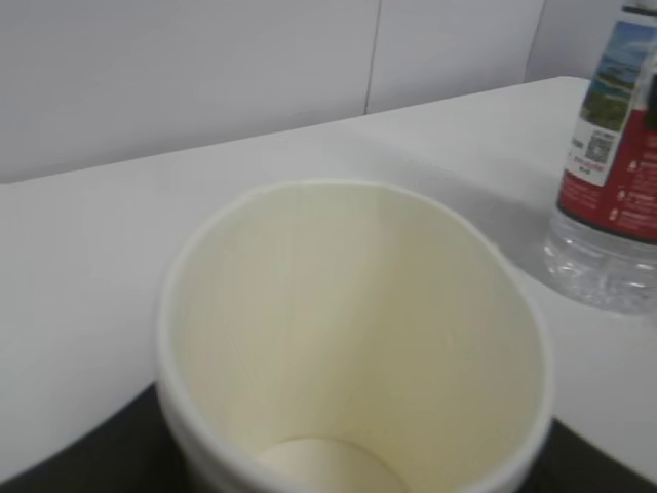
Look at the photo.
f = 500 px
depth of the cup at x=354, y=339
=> Around 5.3 in.
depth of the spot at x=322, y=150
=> Around 14.5 in.
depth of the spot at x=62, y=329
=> Around 7.4 in.
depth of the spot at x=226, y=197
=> Around 11.4 in.
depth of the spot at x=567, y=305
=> Around 9.2 in.
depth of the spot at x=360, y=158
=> Around 14.2 in.
